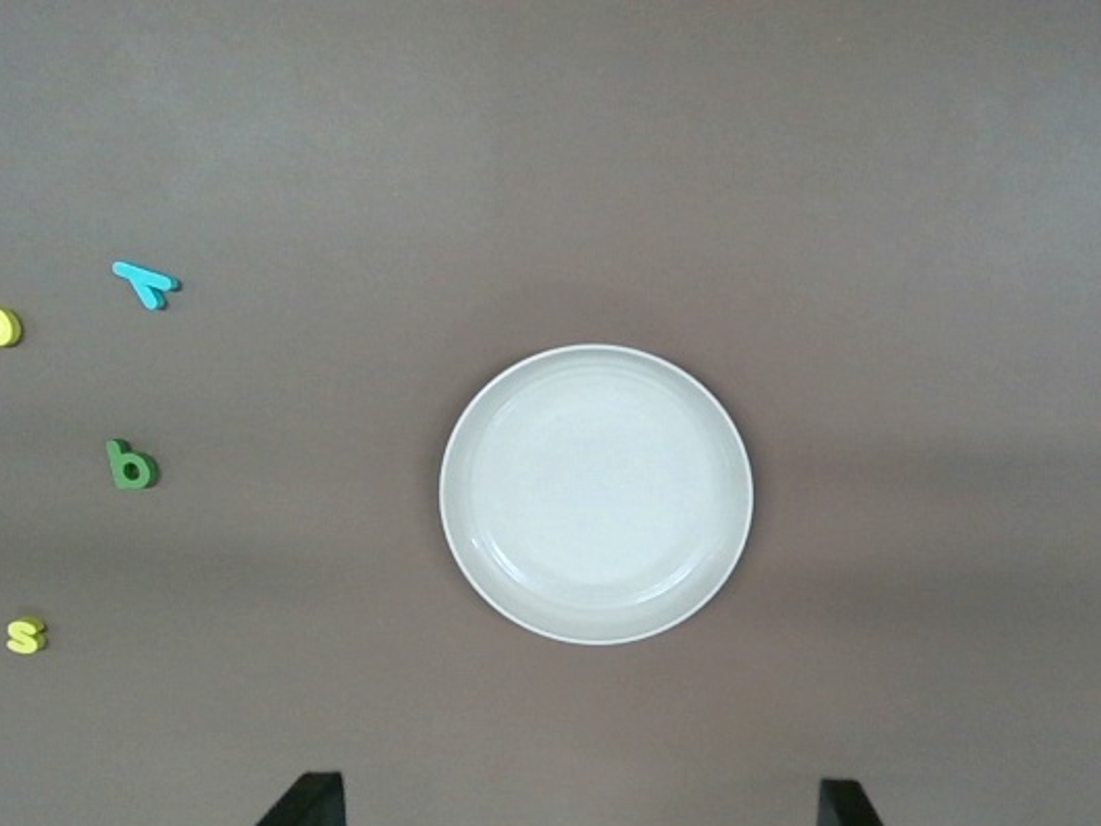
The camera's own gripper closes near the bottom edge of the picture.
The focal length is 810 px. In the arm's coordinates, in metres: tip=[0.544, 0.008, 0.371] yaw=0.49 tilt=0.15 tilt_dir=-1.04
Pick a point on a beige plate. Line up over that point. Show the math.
Beige plate: at (598, 492)
Where the gripper would land: (615, 447)
Offset right in the picture ~ -0.012 m
Offset up in the picture ~ -0.030 m
Picture right, in the arm's axes = (cos(yaw), sin(yaw)) = (cos(0.49), sin(0.49)) = (0.882, 0.471)
Picture up, in the arm's axes = (-sin(yaw), cos(yaw)) = (-0.471, 0.882)
Move = offset right * picture right + offset up * picture up = -0.012 * (0.882, 0.471) + (-0.030) * (-0.471, 0.882) = (0.004, -0.032) m
Target = tip + move = (0.544, 0.008) + (0.004, -0.032) = (0.548, -0.024) m
Length of the move = sqrt(0.004**2 + (-0.032)**2) = 0.032 m
Lined up to begin with (within 0.02 m)? 0.032 >= 0.02, so no
